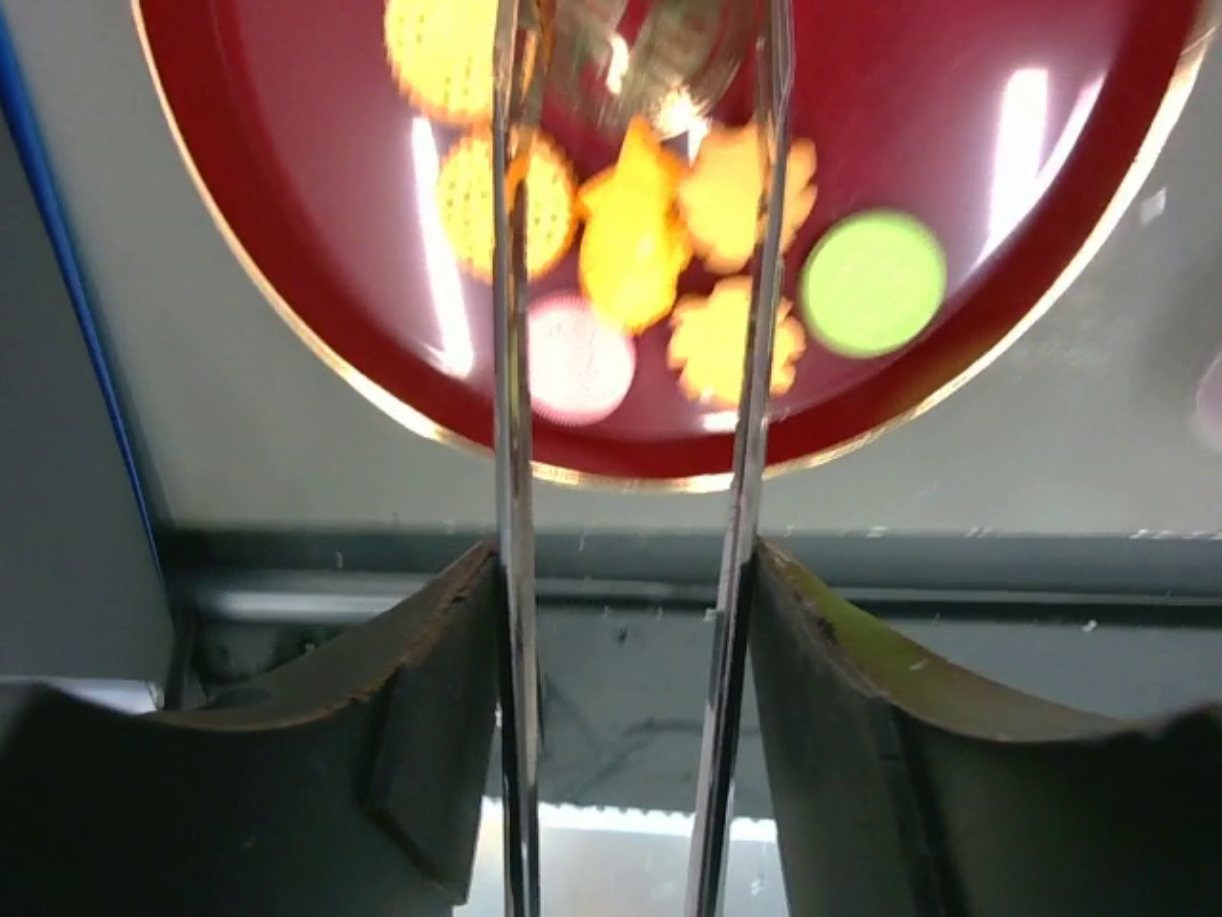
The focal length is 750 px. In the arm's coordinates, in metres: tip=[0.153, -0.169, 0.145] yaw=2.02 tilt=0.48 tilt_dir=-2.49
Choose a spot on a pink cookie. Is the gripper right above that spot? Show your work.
Pink cookie: pixel (583, 362)
Where the gripper would land: (666, 373)
Gap right in the picture ≈ -0.029 m
Gap up in the picture ≈ 0.004 m
Picture right, in the arm's axes = (cos(yaw), sin(yaw)) = (cos(2.02), sin(2.02)) = (-0.434, 0.901)
Picture up, in the arm's axes = (-sin(yaw), cos(yaw)) = (-0.901, -0.434)
Move = gap right × picture right + gap up × picture up = -0.029 × (-0.434, 0.901) + 0.004 × (-0.901, -0.434) = (0.009, -0.028) m
New position = tip + move = (0.153, -0.169) + (0.009, -0.028) = (0.162, -0.197) m
Length of the move = √(0.009² + (-0.028)²) = 0.029 m
Lined up (within 0.02 m)? 0.029 ≥ 0.02, so no
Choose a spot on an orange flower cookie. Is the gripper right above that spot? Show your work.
Orange flower cookie: pixel (707, 352)
Where the gripper would land: (666, 373)
Gap right in the picture ≈ 0.014 m
Gap up in the picture ≈ 0.011 m
Picture right, in the arm's axes = (cos(yaw), sin(yaw)) = (cos(2.02), sin(2.02)) = (-0.434, 0.901)
Picture up, in the arm's axes = (-sin(yaw), cos(yaw)) = (-0.901, -0.434)
Move = gap right × picture right + gap up × picture up = 0.014 × (-0.434, 0.901) + 0.011 × (-0.901, -0.434) = (-0.016, 0.008) m
New position = tip + move = (0.153, -0.169) + (-0.016, 0.008) = (0.137, -0.161) m
Length of the move = √((-0.016)² + 0.008²) = 0.018 m
Lined up (within 0.02 m)? 0.018 < 0.02, so yes
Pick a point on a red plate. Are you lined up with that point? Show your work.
Red plate: pixel (995, 119)
Where the gripper would land: (666, 373)
Gap right in the picture ≈ 0.098 m
Gap up in the picture ≈ 0.083 m
Picture right, in the arm's axes = (cos(yaw), sin(yaw)) = (cos(2.02), sin(2.02)) = (-0.434, 0.901)
Picture up, in the arm's axes = (-sin(yaw), cos(yaw)) = (-0.901, -0.434)
Move = gap right × picture right + gap up × picture up = 0.098 × (-0.434, 0.901) + 0.083 × (-0.901, -0.434) = (-0.117, 0.052) m
New position = tip + move = (0.153, -0.169) + (-0.117, 0.052) = (0.036, -0.117) m
Length of the move = √((-0.117)² + 0.052²) = 0.128 m
Lined up (within 0.02 m)? 0.128 ≥ 0.02, so no
